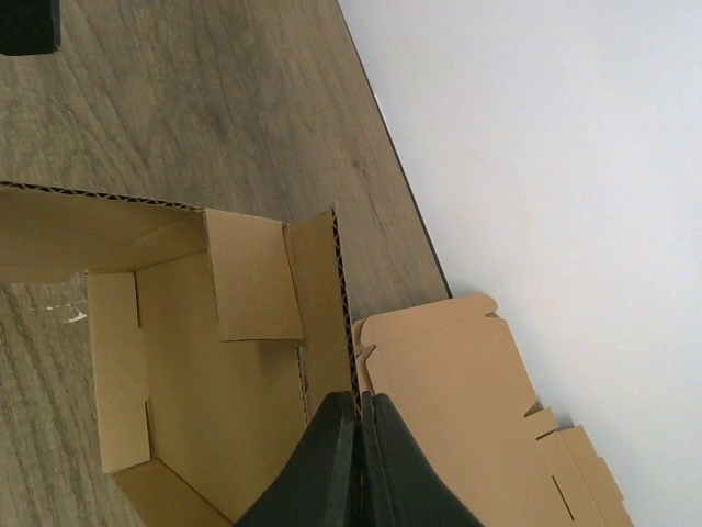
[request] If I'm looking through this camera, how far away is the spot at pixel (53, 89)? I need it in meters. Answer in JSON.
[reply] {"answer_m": 0.328}
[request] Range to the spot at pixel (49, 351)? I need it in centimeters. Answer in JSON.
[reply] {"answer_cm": 27.3}
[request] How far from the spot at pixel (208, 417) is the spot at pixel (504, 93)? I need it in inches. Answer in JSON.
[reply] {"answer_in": 19.9}
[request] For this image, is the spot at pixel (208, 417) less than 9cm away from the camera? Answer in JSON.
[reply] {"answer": false}
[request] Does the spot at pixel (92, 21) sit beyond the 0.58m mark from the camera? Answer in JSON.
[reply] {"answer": false}
